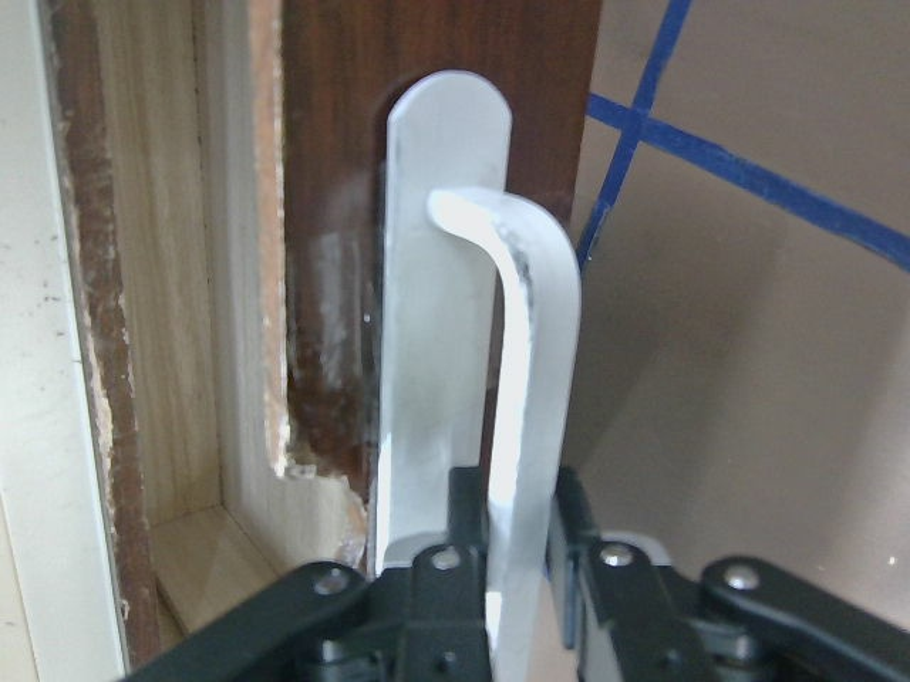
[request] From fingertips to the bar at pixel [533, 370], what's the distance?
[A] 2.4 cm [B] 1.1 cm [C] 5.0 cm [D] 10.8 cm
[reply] C
